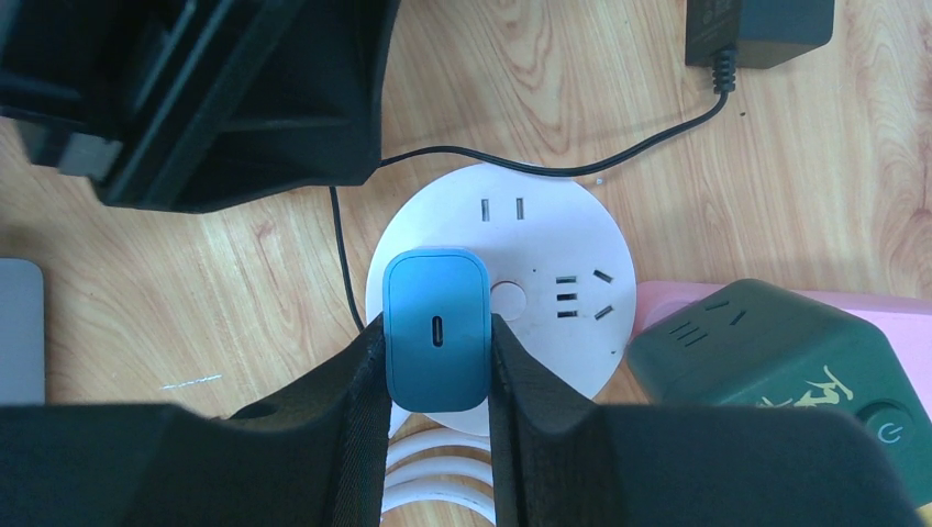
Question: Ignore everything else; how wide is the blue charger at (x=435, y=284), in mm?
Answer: 27mm.

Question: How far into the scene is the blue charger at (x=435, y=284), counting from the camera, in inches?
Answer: 4.7in.

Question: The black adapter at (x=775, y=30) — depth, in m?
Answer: 0.178m.

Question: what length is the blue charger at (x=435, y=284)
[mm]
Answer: 42mm.

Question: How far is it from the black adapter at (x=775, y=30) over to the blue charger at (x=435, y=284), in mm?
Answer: 168mm.

